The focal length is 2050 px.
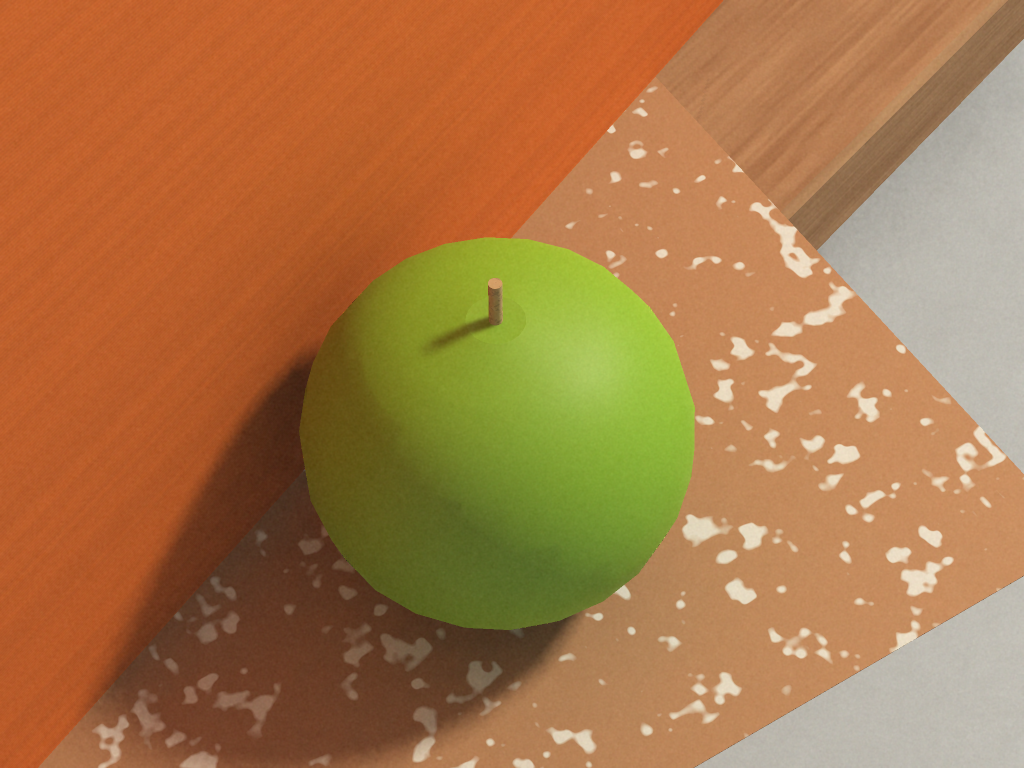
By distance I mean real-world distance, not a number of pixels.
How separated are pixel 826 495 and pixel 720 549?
0.03 m

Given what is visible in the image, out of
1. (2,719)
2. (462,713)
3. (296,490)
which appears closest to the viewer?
(2,719)

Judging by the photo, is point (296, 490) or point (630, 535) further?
point (296, 490)

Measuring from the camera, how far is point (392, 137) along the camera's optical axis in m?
0.39

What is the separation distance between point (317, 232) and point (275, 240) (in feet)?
0.05

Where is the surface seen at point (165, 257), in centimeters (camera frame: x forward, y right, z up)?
(34.3, -5.8, 2.1)

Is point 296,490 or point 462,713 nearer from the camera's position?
point 462,713

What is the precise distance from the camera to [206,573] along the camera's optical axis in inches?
16.23

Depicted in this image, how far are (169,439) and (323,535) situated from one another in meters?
0.06

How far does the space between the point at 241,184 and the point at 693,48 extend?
0.18 meters

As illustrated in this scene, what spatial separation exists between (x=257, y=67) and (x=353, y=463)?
0.07 metres

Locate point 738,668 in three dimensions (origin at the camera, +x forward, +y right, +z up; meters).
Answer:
(0.401, 0.044, -0.056)

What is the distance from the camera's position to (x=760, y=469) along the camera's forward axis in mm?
429

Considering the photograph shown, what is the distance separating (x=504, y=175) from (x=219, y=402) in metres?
0.10

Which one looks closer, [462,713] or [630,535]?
[630,535]

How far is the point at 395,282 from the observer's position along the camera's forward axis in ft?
1.24

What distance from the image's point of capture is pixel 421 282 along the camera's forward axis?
1.226ft

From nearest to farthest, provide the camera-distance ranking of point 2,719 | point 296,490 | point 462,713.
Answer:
1. point 2,719
2. point 462,713
3. point 296,490

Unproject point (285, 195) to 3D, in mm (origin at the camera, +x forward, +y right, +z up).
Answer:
(368, -41, 34)

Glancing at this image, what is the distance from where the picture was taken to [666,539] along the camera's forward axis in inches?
16.48

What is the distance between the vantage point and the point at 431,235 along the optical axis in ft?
1.41

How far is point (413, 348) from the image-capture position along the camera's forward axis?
1.192ft

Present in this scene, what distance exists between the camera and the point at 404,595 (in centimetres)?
37.6
